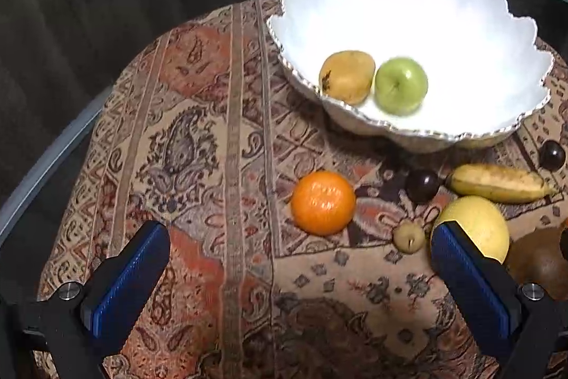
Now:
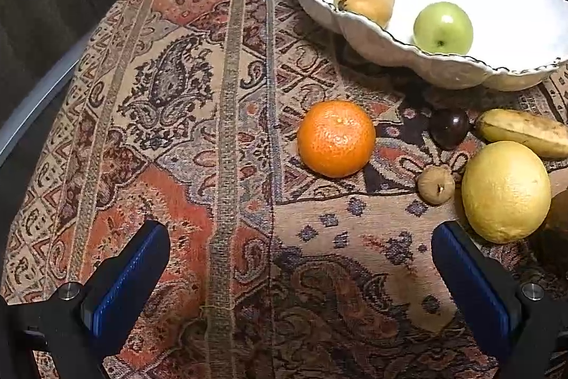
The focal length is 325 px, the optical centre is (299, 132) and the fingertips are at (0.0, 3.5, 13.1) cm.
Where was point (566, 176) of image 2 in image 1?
[534, 218]
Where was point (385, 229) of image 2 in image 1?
[366, 275]
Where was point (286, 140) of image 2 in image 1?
[282, 203]
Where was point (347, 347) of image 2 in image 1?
[336, 371]
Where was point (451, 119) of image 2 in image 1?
[423, 179]
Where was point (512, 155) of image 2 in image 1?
[475, 209]
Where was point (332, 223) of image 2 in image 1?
[321, 272]
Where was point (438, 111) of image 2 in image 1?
[413, 171]
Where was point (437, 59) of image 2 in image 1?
[404, 134]
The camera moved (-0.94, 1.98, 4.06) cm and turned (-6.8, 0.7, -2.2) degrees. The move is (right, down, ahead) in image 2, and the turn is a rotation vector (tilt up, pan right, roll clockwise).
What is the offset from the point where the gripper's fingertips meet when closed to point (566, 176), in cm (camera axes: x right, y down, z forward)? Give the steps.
In image 1: (534, 218)
Lens distortion: too large to triangulate
Depth by eye ≈ 18.3 cm
Right of the camera ≈ 20.2 cm
Down from the camera ≈ 3.4 cm
From the fingertips = (right, down, depth) - fingertips = (20.2, 3.4, 18.3) - (0.0, 3.5, 13.1) = (20.2, -0.1, 5.2) cm
Is that point where the fingertips would close? no
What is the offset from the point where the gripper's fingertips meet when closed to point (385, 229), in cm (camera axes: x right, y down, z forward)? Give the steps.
In image 1: (366, 275)
Lens distortion: large, but it mostly cancels out here
Without the rotation = (366, 275) rotated by (6.8, -0.7, 2.2) degrees = (354, 233)
Disparity in x = 354 - 385 = -31 px
Pixels from centre = 354 - 299 = 55 px
Depth = (focal length · move right - pixels from centre · move ahead) / disparity = (325 · (-0.94) - 55 · 4.06) / (-31) = (-305.5 - 223.3) / (-31) = -528.8 / (-31) = 17.1 cm
Right of the camera ≈ 4.8 cm
Down from the camera ≈ 5.4 cm
From the fingertips = (right, down, depth) - fingertips = (4.8, 5.4, 17.1) - (0.0, 3.5, 13.1) = (4.8, 1.9, 4.0) cm
Is that point where the fingertips would close? no
